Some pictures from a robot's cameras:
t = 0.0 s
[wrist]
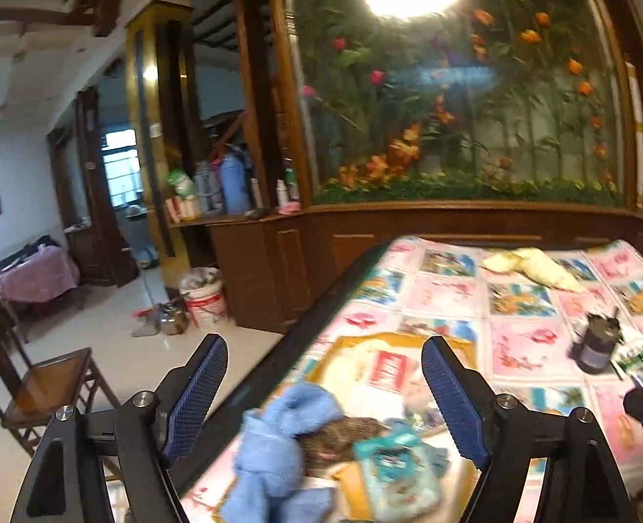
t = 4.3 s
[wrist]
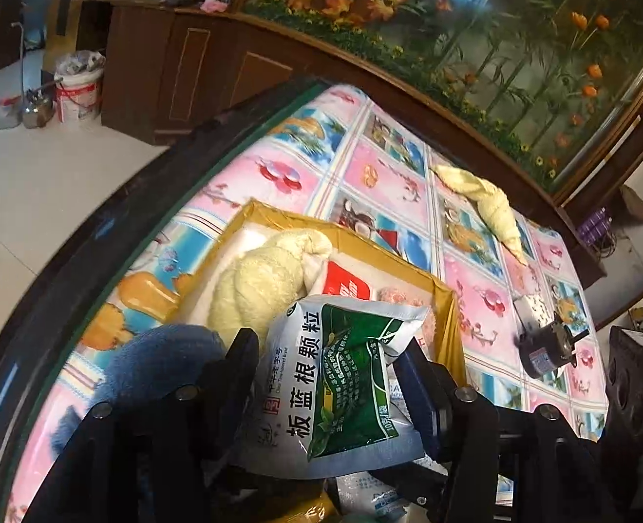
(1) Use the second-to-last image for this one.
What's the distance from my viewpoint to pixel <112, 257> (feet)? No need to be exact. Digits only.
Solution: 10
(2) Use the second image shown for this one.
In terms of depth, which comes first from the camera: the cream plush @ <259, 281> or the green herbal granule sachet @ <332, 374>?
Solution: green herbal granule sachet
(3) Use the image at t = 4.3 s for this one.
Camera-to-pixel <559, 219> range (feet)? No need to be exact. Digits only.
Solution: 4
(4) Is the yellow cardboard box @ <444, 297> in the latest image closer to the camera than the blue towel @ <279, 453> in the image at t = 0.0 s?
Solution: No.
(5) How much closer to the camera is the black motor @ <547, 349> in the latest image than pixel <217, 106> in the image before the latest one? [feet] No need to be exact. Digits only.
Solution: 11
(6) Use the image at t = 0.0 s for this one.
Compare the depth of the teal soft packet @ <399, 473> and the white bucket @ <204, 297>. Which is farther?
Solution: white bucket
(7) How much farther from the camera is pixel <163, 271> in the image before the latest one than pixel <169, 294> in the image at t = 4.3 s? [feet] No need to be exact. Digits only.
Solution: 7
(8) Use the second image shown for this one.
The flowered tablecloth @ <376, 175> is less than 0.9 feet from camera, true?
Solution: No.
